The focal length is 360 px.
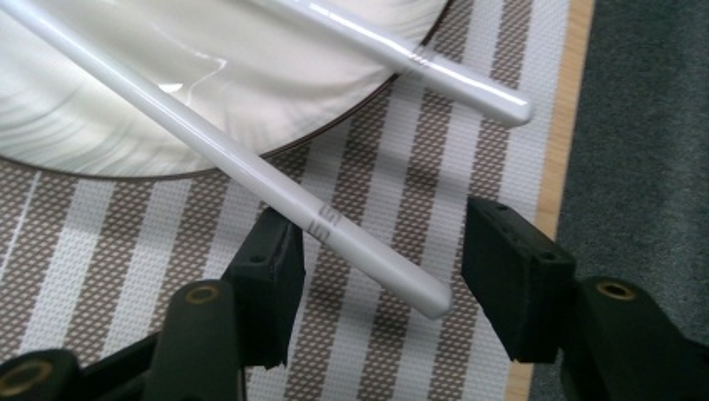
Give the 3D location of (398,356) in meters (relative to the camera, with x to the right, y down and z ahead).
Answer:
(0.015, 0.051, 0.119)

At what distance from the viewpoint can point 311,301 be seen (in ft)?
0.386

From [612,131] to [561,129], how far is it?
34.80 inches

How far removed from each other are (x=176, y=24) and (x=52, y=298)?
94 mm

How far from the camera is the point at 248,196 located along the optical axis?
0.120 metres

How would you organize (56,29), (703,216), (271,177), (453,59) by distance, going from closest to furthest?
(271,177) → (56,29) → (453,59) → (703,216)

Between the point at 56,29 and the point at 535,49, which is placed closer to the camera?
the point at 56,29

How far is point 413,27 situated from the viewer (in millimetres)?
107

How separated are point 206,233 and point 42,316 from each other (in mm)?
53

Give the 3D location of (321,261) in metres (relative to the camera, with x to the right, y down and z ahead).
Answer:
(-0.010, 0.020, 0.120)

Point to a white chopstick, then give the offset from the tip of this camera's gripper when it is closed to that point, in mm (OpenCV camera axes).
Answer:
(251, 167), offset (-31, -15, -35)

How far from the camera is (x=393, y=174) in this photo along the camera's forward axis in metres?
0.126

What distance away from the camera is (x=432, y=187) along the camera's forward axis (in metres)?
0.127

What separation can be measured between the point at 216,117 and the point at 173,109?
0.021 metres

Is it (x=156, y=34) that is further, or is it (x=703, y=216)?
(x=703, y=216)

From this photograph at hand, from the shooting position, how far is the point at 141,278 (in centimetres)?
11.3

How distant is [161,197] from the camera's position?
0.117m

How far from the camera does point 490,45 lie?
0.444 ft
